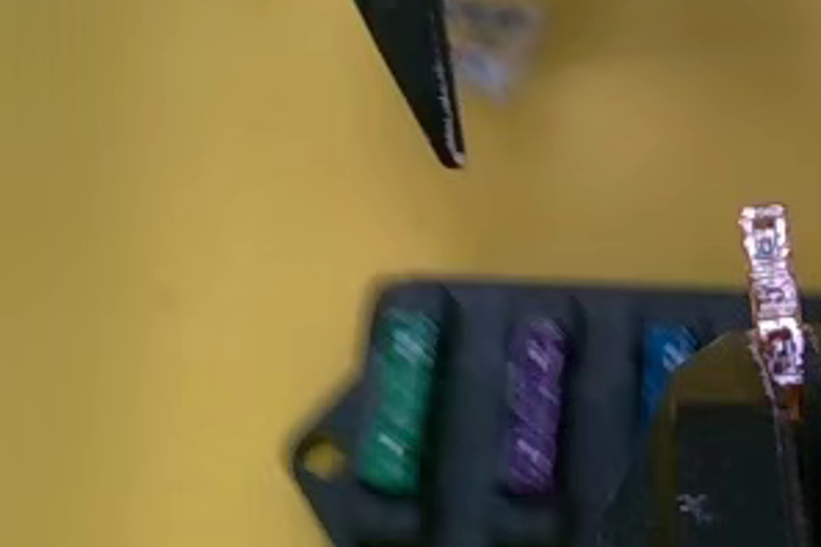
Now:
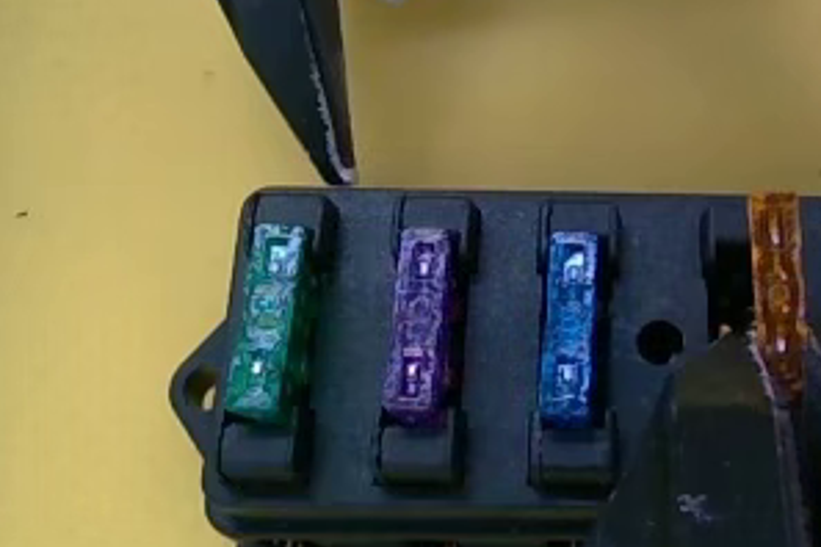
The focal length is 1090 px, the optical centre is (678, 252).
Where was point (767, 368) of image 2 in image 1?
on the gripper
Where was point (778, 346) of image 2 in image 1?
on the gripper
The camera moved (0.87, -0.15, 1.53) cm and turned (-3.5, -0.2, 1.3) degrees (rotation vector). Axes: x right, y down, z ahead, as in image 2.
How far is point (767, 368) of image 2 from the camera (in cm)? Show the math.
Match in image 1: it moves with the camera, so can't triangulate
Estimated depth ≈ 9.0 cm
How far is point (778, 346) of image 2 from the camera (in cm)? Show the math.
Match in image 1: it moves with the camera, so can't triangulate
Estimated depth ≈ 9.5 cm
